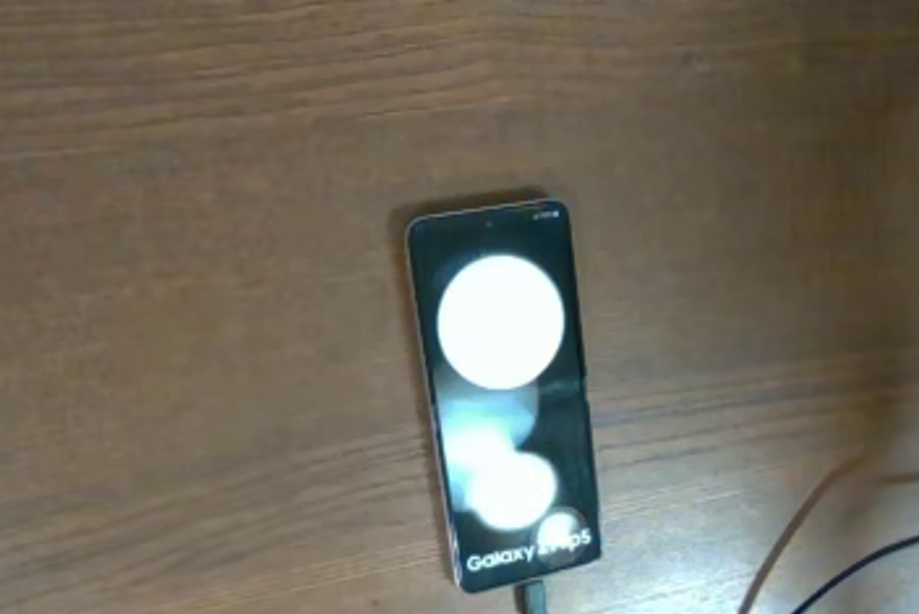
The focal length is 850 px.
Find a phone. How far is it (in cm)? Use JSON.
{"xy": [489, 257], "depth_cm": 35.3}
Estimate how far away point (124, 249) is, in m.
0.322
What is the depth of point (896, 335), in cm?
42.0
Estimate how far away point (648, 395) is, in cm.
39.0
